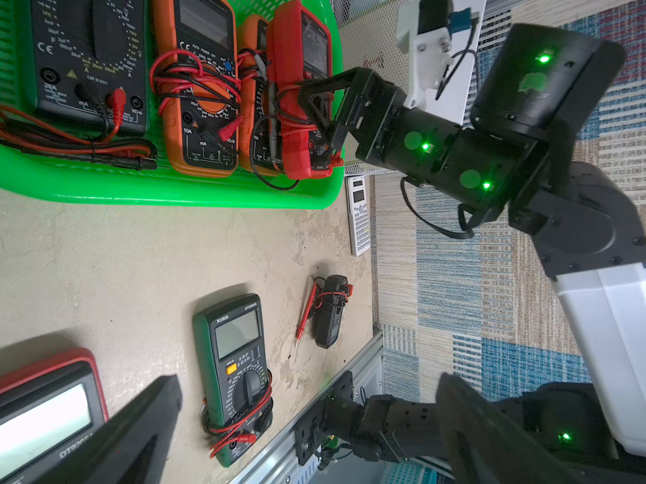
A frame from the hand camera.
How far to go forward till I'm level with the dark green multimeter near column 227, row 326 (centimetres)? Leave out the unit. 16.9
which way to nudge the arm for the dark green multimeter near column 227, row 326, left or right left
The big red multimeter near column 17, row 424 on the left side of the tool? Yes
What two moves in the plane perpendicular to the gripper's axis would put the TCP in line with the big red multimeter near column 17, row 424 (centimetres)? left by 18.6; down by 9.1
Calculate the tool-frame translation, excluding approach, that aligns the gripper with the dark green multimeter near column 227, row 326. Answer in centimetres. left by 9.4; down by 13.9
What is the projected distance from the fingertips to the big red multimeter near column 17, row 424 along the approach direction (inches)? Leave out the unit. 1.6
